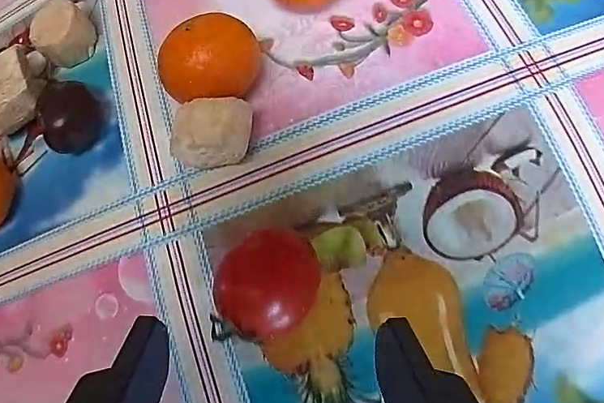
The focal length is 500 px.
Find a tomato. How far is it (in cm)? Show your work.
Location: (267, 280)
Endpoints: (224, 319), (312, 248)
Size in pixels = √((312 − 224)² + (319 − 248)²) = 113 px
Physical size ≈ 3.2 cm
Depth = focal length × physical size / size in pixels = 500 × 3.2 / 113 = 14.2 cm
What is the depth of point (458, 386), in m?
0.084
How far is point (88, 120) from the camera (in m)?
0.182
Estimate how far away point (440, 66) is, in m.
0.170
